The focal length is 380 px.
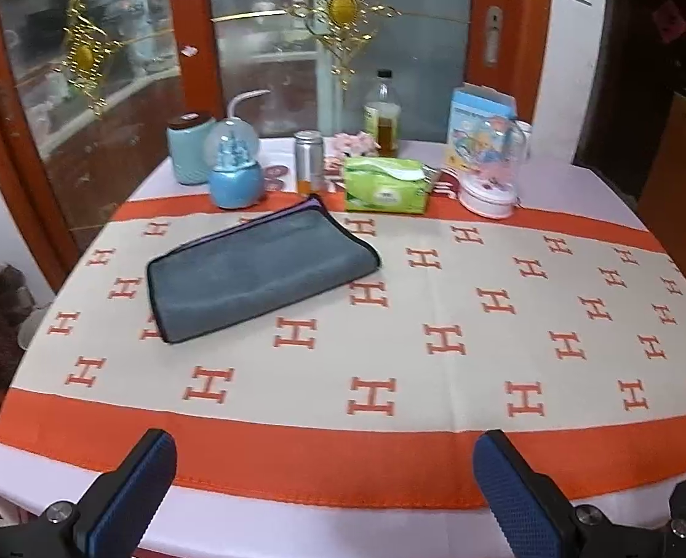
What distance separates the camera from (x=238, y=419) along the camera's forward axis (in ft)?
1.143

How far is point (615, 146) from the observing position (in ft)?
7.720

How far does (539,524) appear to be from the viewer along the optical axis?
2.60 inches

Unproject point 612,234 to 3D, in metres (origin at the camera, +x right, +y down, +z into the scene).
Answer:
(0.561, -0.111, 0.642)

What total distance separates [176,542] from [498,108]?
826 mm

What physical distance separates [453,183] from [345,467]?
0.593 metres

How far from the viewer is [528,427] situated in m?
0.344

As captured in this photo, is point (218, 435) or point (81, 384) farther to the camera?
point (81, 384)

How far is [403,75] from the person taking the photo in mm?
841

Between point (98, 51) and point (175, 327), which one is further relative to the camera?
point (98, 51)

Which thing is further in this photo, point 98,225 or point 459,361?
point 98,225

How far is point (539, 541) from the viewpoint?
64mm

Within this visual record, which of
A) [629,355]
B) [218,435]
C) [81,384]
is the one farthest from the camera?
[629,355]

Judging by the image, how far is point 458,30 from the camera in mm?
744

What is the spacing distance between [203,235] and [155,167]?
0.631 metres

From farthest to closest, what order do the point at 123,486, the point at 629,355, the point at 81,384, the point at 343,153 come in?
1. the point at 343,153
2. the point at 629,355
3. the point at 81,384
4. the point at 123,486

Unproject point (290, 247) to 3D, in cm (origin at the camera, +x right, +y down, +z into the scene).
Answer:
(-7.5, -4.5, 53.5)

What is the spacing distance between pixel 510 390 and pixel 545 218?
0.421m

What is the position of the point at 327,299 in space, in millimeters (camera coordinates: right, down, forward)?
(-19, 26, 478)

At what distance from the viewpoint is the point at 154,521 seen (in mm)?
261

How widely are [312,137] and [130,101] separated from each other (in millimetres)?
658

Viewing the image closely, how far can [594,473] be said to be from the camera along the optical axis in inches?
11.71

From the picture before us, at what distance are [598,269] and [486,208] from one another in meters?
0.228
